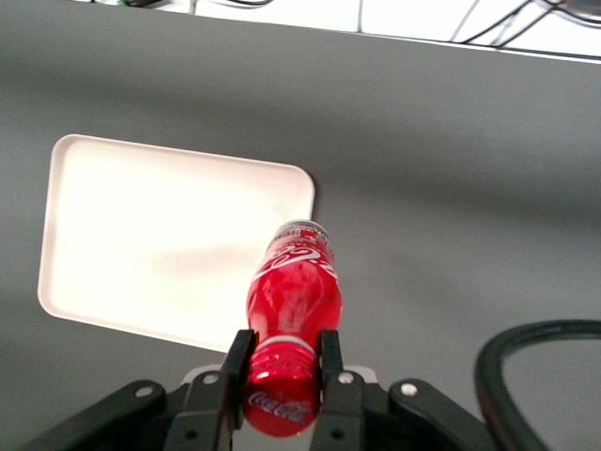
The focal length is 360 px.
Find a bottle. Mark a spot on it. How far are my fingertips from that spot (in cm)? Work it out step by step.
Where the fingertips would meet: at (282, 350), depth: about 15.5 cm
Bottle: at (293, 296), depth: about 15.3 cm
Forward = object depth - fingertip depth = 15.3 - 15.5 = -0.2 cm
Right of the fingertips: about 0.5 cm
Down from the fingertips: about -2.4 cm
Distance = sqrt(forward^2 + right^2 + down^2) = sqrt((-0.2)^2 + 0.5^2 + (-2.4)^2) = 2.5 cm
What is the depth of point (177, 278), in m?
0.506
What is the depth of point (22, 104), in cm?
51.9
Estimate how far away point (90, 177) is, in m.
0.513
